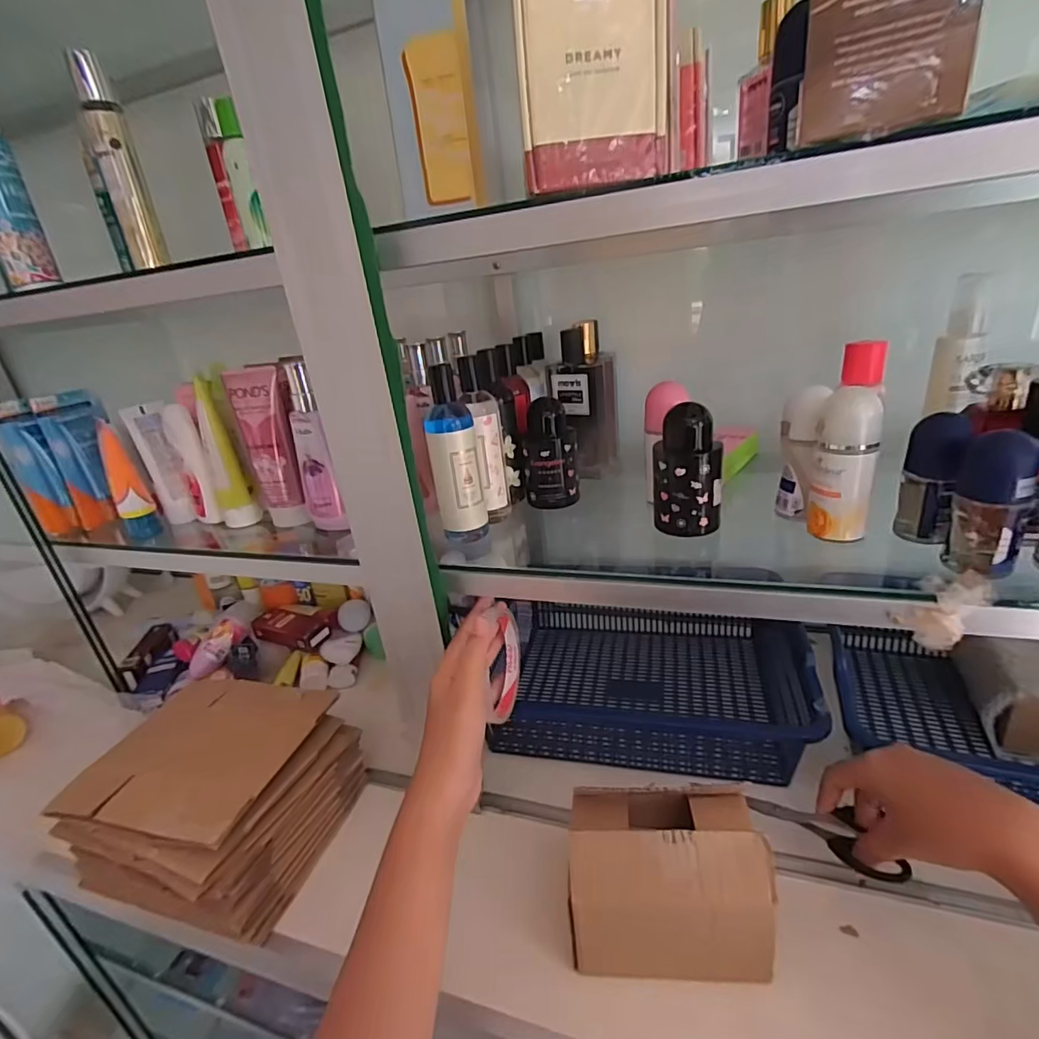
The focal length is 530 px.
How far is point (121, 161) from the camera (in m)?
0.459
